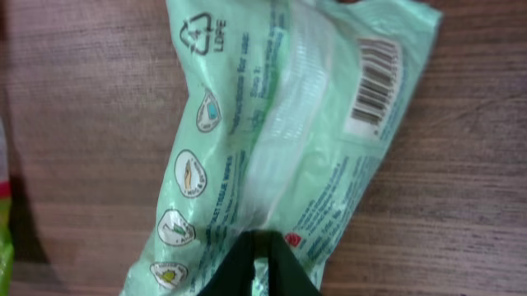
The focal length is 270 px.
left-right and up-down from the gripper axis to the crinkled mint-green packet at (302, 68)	right by 1 cm, up by 6 cm
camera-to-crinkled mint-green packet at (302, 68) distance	8 cm
